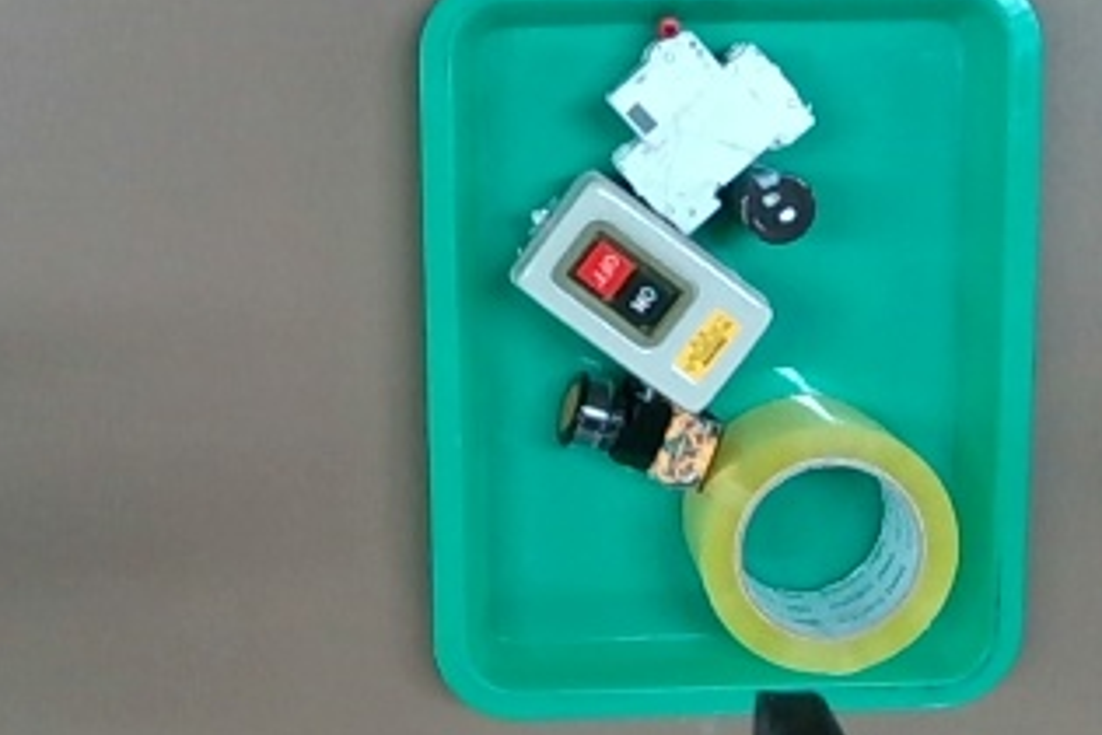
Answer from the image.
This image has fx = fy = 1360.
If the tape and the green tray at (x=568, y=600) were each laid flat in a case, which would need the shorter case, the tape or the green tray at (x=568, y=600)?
The tape.
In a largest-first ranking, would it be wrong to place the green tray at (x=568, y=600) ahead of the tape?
No.
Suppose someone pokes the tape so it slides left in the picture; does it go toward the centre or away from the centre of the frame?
Toward the centre.
